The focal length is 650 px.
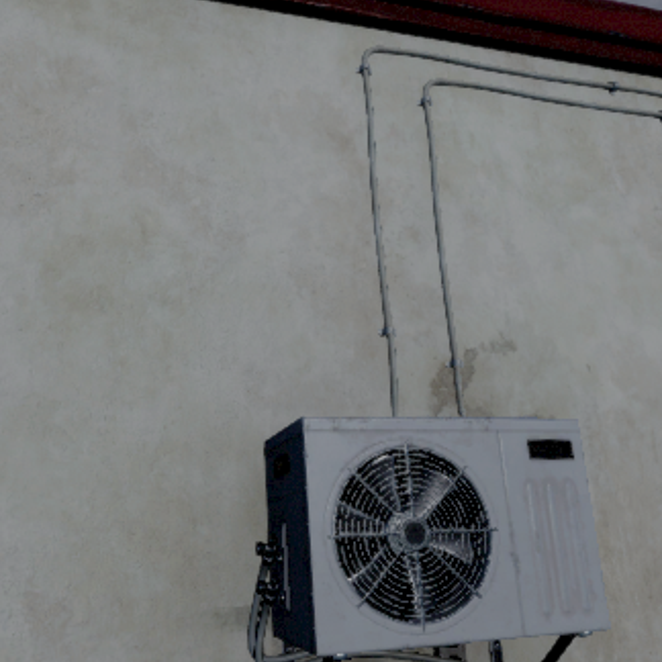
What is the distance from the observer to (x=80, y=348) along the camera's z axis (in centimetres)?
182

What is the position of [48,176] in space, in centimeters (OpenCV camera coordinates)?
(-86, -46, 195)

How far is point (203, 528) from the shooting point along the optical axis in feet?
5.83

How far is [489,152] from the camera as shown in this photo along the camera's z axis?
2.59 metres

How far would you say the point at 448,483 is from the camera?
1.67m

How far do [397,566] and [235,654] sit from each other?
1.72ft

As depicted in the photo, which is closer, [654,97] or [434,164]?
[434,164]

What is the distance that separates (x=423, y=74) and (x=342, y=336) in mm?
1120

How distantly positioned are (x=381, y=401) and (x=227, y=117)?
108 cm

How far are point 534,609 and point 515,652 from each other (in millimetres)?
504

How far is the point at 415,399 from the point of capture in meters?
2.15

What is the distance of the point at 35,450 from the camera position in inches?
66.4

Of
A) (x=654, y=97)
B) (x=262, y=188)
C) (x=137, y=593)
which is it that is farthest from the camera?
(x=654, y=97)

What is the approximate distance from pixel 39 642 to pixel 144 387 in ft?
2.39

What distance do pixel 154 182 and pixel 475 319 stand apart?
1.16 metres

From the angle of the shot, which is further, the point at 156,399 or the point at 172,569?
the point at 156,399

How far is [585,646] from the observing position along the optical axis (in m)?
2.07

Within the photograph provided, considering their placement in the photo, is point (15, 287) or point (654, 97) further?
point (654, 97)

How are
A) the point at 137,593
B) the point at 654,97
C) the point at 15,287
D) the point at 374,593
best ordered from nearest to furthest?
the point at 374,593
the point at 137,593
the point at 15,287
the point at 654,97

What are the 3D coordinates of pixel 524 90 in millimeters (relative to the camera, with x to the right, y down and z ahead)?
(735, -923, 2750)

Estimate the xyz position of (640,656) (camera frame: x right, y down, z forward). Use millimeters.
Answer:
(986, 1057, 2130)

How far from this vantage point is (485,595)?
156 cm

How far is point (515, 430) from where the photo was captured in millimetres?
1737
